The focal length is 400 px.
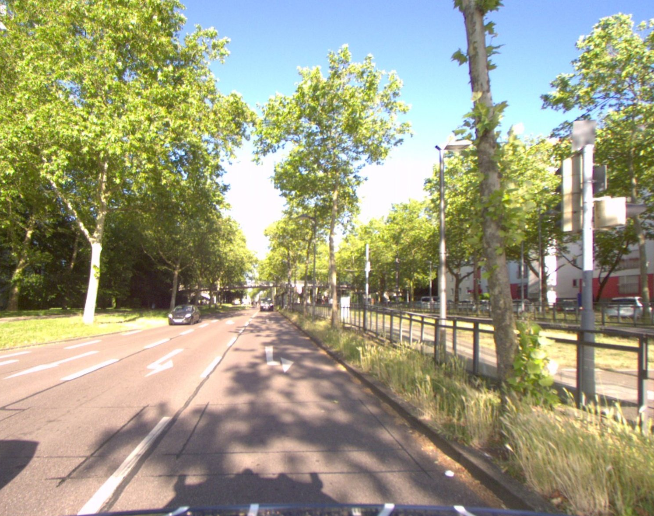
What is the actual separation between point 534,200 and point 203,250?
4190 centimetres

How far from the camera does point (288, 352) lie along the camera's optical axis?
12426 mm

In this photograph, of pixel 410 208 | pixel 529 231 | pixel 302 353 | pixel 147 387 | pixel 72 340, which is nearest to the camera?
pixel 529 231

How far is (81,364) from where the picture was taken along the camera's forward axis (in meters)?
10.1

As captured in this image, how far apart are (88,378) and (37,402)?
2235 millimetres

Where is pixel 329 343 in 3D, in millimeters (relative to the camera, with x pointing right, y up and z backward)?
(-63, -2675, -12439)

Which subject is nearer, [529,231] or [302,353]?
[529,231]

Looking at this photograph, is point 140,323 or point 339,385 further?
point 140,323

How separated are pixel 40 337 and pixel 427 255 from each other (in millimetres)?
41745

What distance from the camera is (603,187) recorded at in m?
6.28

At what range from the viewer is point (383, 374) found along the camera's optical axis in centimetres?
708

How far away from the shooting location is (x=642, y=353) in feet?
13.2

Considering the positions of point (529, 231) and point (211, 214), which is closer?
point (529, 231)

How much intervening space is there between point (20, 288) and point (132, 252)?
23.1m

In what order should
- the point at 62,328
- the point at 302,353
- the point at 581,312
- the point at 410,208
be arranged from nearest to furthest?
the point at 581,312 → the point at 302,353 → the point at 62,328 → the point at 410,208

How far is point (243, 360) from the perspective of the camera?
10.9m

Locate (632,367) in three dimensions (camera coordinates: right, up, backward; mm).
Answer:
(2653, -1011, -4054)

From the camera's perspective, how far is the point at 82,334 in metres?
17.0

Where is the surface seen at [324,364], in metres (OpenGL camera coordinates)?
(-0.17, -2.73, -10.14)

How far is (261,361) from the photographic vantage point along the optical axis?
10567mm

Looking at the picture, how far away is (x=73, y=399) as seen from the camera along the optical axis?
20.8 feet

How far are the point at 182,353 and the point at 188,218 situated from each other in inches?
646

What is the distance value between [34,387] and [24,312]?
2640 centimetres
